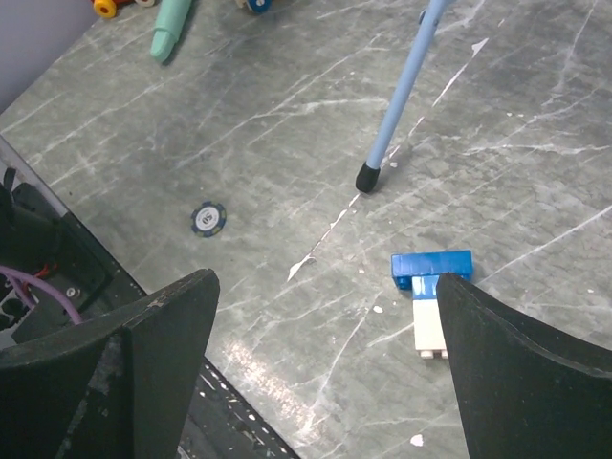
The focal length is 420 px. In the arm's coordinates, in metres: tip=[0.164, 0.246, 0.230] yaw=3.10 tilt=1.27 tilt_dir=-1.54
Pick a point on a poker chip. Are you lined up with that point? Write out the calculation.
Poker chip: at (209, 214)
Where the gripper would land if lowered straight down: (399, 348)
Error right in the picture ≈ -0.190 m
Error up in the picture ≈ 0.139 m
Picture right, in the arm's axes = (cos(yaw), sin(yaw)) = (cos(3.10), sin(3.10)) = (-0.999, 0.042)
Picture up, in the arm's axes = (-sin(yaw), cos(yaw)) = (-0.042, -0.999)
Move = error right * picture right + error up * picture up = -0.190 * (-0.999, 0.042) + 0.139 * (-0.042, -0.999) = (0.184, -0.147) m
Target = tip + move = (0.164, 0.246) + (0.184, -0.147) = (0.348, 0.099) m
Length of the move = sqrt(0.184^2 + (-0.147)^2) = 0.236 m
Lined up (within 0.02 m)? 0.236 >= 0.02, so no
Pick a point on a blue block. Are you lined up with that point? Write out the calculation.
Blue block: at (412, 265)
Where the gripper would land if lowered straight down: (399, 348)
Error right in the picture ≈ 0.017 m
Error up in the picture ≈ 0.062 m
Picture right, in the arm's axes = (cos(yaw), sin(yaw)) = (cos(3.10), sin(3.10)) = (-0.999, 0.042)
Picture up, in the arm's axes = (-sin(yaw), cos(yaw)) = (-0.042, -0.999)
Move = error right * picture right + error up * picture up = 0.017 * (-0.999, 0.042) + 0.062 * (-0.042, -0.999) = (-0.020, -0.061) m
Target = tip + move = (0.164, 0.246) + (-0.020, -0.061) = (0.144, 0.185) m
Length of the move = sqrt((-0.020)^2 + (-0.061)^2) = 0.064 m
Lined up (within 0.02 m)? 0.064 >= 0.02, so no
